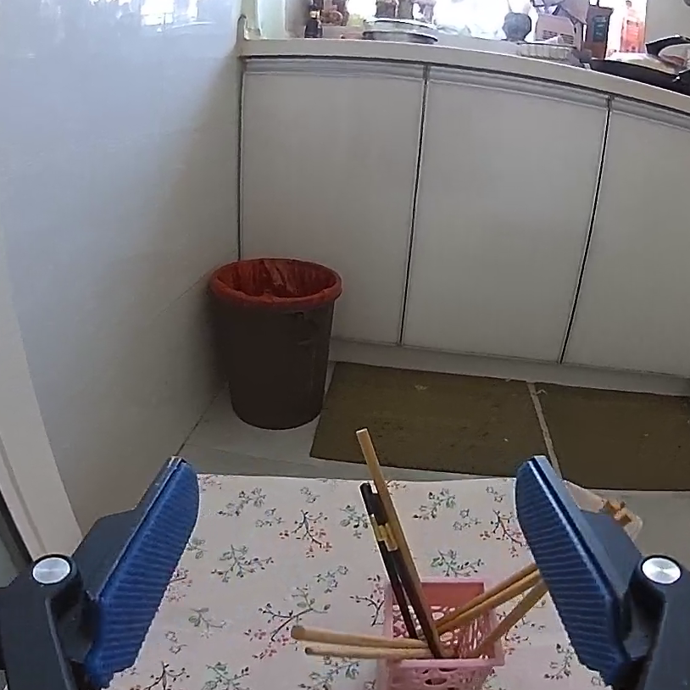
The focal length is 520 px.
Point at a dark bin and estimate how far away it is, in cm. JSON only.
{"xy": [273, 305], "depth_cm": 92.3}
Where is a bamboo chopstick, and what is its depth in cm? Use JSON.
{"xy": [527, 603], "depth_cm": 26.9}
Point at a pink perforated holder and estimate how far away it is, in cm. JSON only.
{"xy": [414, 688], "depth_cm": 29.5}
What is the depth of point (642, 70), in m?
1.02
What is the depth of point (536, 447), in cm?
105.0
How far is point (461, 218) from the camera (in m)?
1.10
